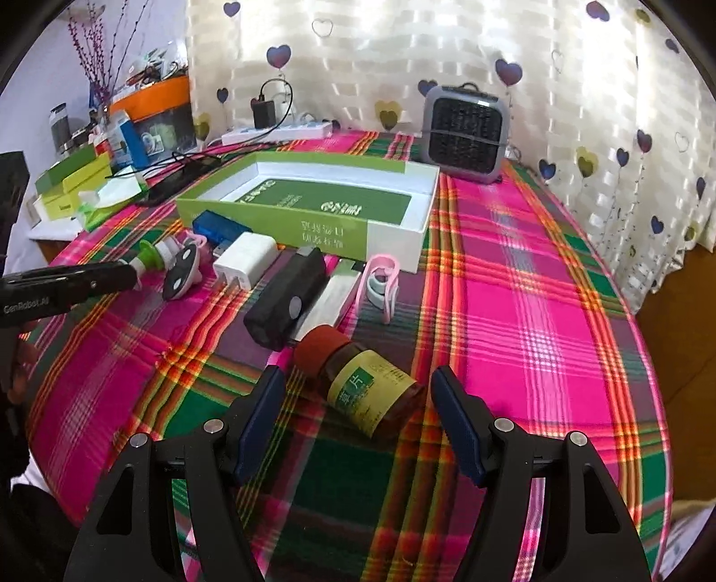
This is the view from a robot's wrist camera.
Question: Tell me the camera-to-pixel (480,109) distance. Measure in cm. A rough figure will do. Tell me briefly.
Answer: Pixel (480,109) appears at a camera distance of 26 cm.

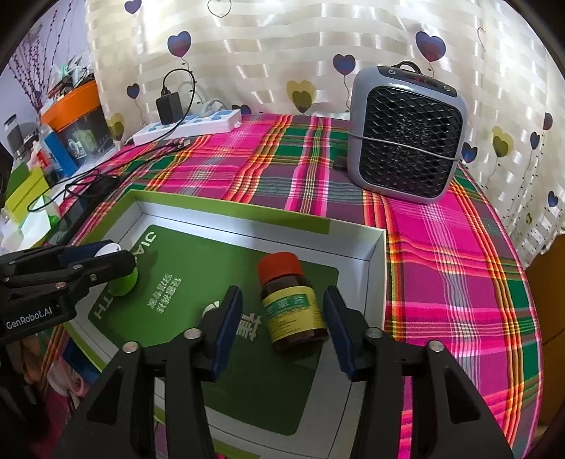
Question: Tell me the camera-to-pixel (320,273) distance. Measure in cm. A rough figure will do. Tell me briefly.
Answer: Pixel (320,273) appears at a camera distance of 15 cm.

